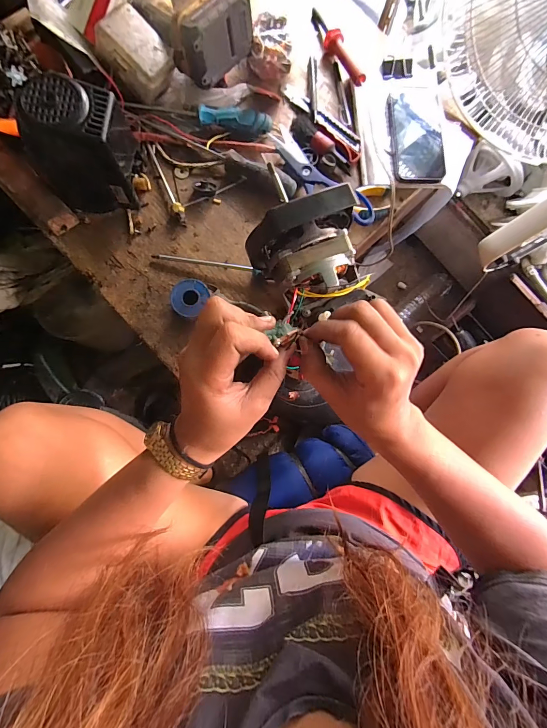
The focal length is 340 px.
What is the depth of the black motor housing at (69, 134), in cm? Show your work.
Opposite edges: (77, 80), (77, 212)
Actual size across the line of sight ≈ 17.3 cm
Size in the image = 212 - 80 = 132 px
Distance = focal length · actual size / size in the image = 340 · 17.3 / 132 = 44.6 cm
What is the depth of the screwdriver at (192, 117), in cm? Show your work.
Opposite edges: (126, 104), (272, 124)
Actual size across the line of sight ≈ 22.5 cm
Size in the image = √((272 - 126)² + (124 - 104)²) = 147 px
Distance = focal length · actual size / size in the image = 340 · 22.5 / 147 = 52.0 cm
